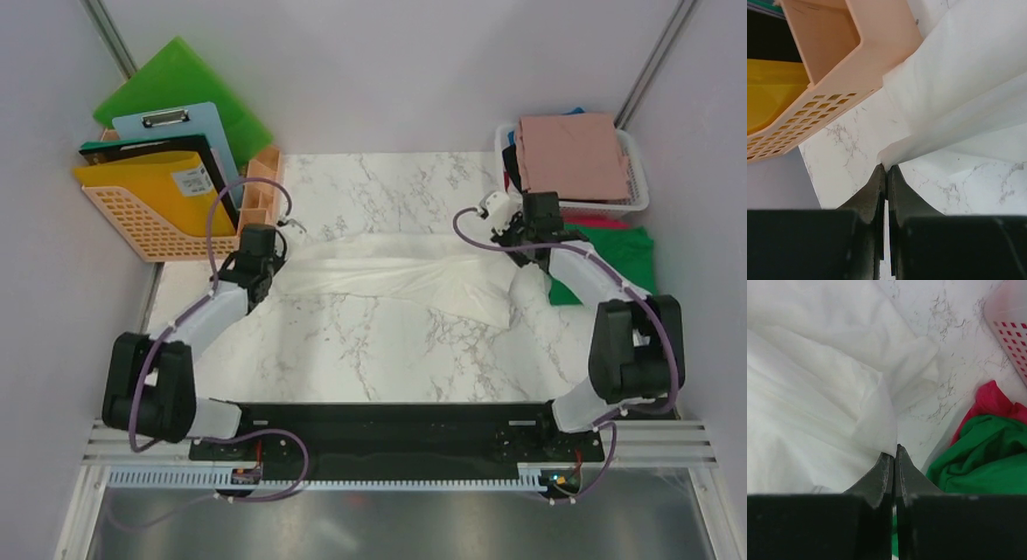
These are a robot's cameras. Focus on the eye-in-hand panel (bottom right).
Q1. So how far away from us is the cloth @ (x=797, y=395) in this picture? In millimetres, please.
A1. 177 mm

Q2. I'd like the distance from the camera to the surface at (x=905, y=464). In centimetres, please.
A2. 10.9 cm

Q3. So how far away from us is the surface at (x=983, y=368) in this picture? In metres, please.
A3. 0.255 m

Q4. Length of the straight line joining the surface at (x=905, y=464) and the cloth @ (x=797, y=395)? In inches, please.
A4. 4.3 in

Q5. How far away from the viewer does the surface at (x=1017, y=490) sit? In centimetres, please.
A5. 23.5 cm

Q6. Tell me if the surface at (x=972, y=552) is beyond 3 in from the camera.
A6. Nope

